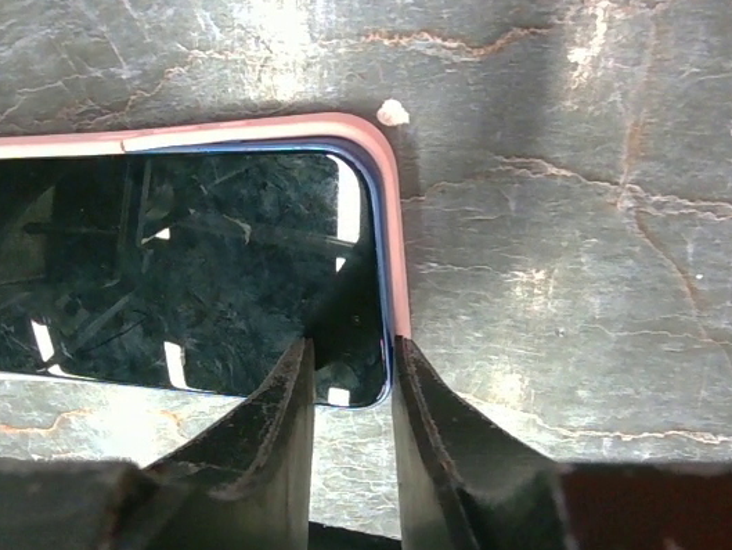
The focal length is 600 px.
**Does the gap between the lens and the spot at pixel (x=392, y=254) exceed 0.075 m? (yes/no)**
Yes

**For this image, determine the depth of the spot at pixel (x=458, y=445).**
It's 0.082 m away.

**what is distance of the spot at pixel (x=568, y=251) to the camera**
Depth: 0.146 m.

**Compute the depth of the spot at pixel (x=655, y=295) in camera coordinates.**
Roughly 0.148 m.

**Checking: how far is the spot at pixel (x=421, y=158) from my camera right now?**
Roughly 0.141 m from the viewpoint.

